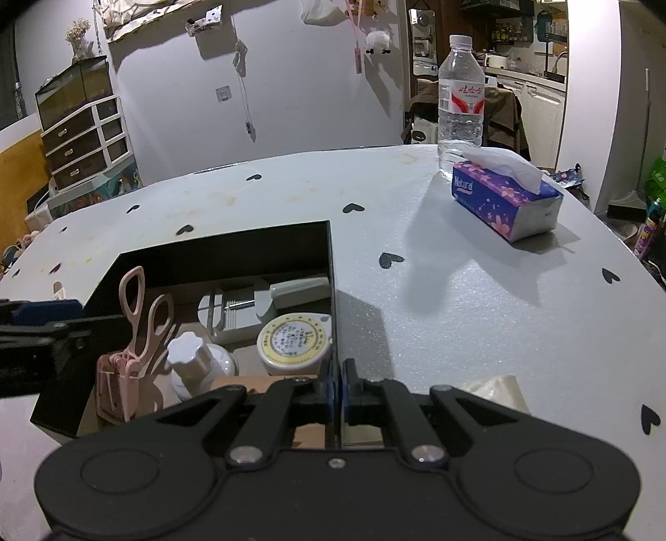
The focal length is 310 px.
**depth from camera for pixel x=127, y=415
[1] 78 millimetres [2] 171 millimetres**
2

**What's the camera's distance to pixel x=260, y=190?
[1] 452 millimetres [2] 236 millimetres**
1

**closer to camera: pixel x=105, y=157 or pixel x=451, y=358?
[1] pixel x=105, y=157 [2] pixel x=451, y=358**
2

